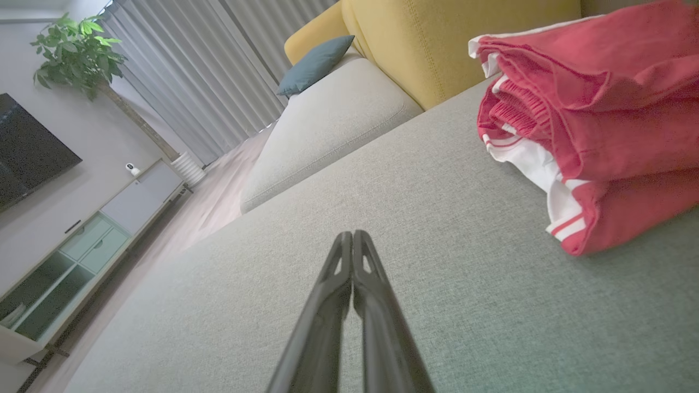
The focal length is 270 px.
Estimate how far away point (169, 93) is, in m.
3.508
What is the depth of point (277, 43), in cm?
325.7
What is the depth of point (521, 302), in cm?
16.5
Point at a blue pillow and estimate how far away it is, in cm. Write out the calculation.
Location: (314, 66)
Endpoints: (283, 95), (347, 35)
Size in pixels = sqrt((347 - 283)^2 + (95 - 35)^2) = 88 px
Actual size: about 54.4 cm
Distance from the camera = focal length * actual size / size in pixels = 270 * 54.4 / 88 = 166.9 cm
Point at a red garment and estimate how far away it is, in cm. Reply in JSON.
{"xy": [596, 93], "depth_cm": 13.4}
